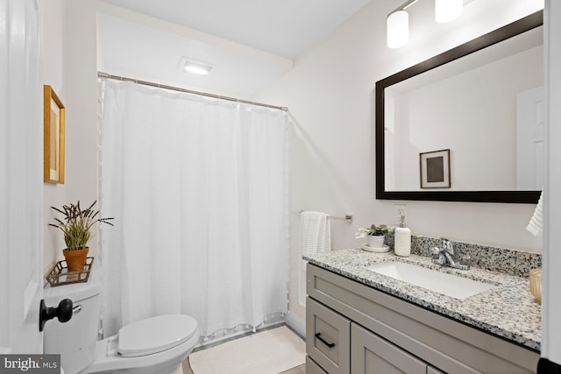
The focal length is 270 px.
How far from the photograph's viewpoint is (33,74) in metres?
0.60

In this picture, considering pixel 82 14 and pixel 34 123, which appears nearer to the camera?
pixel 34 123

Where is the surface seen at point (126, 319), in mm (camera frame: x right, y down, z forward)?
(-1028, 885, 1836)

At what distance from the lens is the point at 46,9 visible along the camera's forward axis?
1223 mm

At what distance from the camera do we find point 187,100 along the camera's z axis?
2.06 meters

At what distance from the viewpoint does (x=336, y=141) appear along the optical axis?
205 cm

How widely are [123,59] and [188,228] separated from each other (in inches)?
61.6

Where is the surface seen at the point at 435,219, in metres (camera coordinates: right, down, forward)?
(0.80, 0.17, 1.42)

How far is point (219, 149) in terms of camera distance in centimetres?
219

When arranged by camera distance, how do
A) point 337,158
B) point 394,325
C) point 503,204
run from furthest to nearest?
point 337,158 > point 503,204 > point 394,325

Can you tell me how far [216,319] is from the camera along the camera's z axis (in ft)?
7.12

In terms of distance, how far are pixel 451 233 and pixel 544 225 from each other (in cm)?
95

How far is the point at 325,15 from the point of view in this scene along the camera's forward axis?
6.30 ft

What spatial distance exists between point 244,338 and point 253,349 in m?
0.18

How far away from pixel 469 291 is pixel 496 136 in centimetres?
67

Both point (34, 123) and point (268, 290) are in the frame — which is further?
point (268, 290)

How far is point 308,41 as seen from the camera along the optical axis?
223 centimetres

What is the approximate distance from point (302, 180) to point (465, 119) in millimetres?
1315

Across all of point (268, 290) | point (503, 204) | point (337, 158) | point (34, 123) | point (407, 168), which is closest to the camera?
point (34, 123)

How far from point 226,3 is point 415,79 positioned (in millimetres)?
1288

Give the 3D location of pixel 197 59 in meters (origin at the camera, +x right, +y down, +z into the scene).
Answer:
(-0.71, -1.10, 2.37)

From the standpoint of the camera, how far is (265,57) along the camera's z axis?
7.84 ft

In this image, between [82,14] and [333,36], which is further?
[333,36]
